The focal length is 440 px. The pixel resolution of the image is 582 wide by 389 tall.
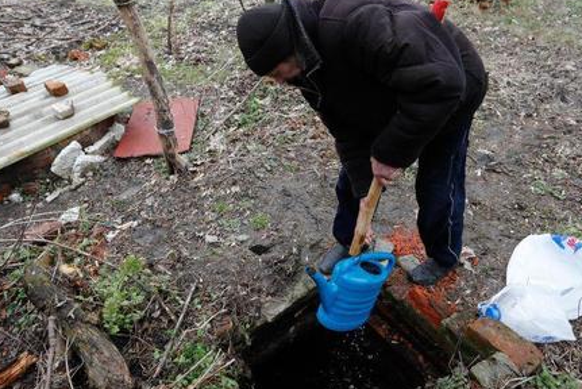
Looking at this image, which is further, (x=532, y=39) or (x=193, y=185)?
(x=532, y=39)

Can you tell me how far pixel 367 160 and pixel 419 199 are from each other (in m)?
0.39

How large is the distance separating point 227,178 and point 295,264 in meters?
1.04

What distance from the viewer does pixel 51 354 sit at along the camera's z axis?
230 centimetres

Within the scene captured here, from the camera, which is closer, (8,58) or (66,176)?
(66,176)

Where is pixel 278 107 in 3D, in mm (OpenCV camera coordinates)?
(-117, -867, 4392)

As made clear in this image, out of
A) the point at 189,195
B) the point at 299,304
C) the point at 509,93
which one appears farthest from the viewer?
the point at 509,93

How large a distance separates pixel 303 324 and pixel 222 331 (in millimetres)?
714

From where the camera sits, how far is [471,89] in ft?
6.88

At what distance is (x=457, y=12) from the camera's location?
240 inches

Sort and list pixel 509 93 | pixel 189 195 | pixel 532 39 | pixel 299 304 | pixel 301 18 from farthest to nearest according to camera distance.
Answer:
pixel 532 39, pixel 509 93, pixel 189 195, pixel 299 304, pixel 301 18

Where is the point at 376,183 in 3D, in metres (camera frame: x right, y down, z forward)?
(0.45, -0.06, 2.30)

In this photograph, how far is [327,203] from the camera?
3.42 metres

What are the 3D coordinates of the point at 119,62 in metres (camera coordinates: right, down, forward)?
(-2.12, -1.63, 5.53)

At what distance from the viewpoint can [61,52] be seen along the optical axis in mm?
5833

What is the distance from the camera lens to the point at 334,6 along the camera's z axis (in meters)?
1.91

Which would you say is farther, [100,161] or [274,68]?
[100,161]

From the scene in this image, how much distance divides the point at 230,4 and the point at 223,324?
5.47 metres

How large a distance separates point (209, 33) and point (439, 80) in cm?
480

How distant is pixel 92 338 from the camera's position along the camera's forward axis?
2.35 meters

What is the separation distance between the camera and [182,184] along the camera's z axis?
3.64m

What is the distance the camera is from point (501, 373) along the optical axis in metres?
2.18

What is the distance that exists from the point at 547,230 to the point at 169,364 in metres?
2.65
